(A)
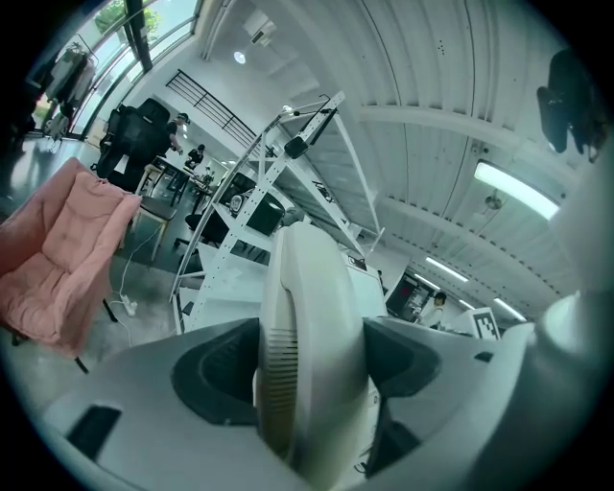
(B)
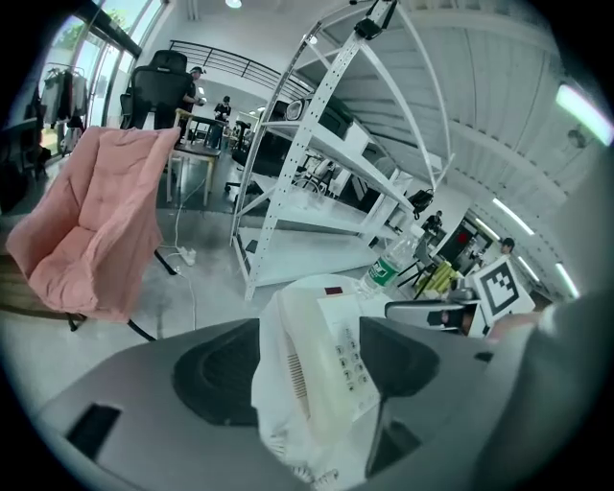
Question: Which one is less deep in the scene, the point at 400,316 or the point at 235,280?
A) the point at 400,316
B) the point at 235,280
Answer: A

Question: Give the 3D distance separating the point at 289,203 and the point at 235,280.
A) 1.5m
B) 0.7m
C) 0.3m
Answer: B

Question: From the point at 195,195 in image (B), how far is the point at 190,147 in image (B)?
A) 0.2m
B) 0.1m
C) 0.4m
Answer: C

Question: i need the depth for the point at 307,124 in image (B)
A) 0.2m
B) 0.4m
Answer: B

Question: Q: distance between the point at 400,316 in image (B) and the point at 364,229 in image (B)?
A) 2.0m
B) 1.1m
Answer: B

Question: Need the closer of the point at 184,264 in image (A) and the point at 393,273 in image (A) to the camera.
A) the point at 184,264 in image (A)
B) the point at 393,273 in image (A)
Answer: A

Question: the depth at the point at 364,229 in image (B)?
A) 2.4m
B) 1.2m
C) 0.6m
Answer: B

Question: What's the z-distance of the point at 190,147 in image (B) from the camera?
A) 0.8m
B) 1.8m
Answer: A

